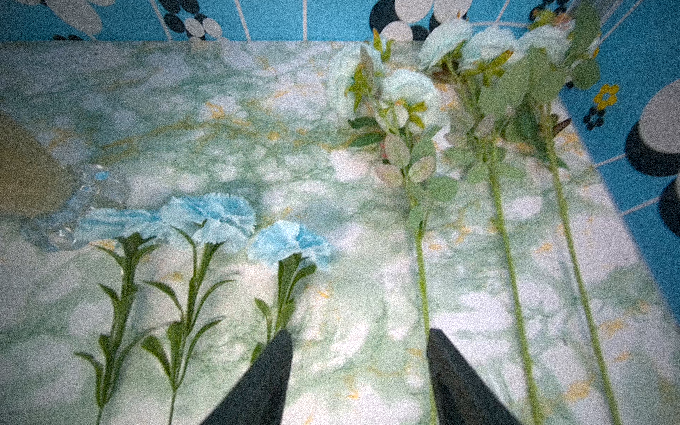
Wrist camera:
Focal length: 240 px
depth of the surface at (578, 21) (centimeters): 27.6
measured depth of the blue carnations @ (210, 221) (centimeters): 20.3
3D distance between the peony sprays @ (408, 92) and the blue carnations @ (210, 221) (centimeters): 23.6
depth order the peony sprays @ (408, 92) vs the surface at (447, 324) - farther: peony sprays @ (408, 92)
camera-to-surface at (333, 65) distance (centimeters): 27.9
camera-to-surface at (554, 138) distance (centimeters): 31.2
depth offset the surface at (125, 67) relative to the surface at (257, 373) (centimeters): 27.2
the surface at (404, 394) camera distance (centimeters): 20.2
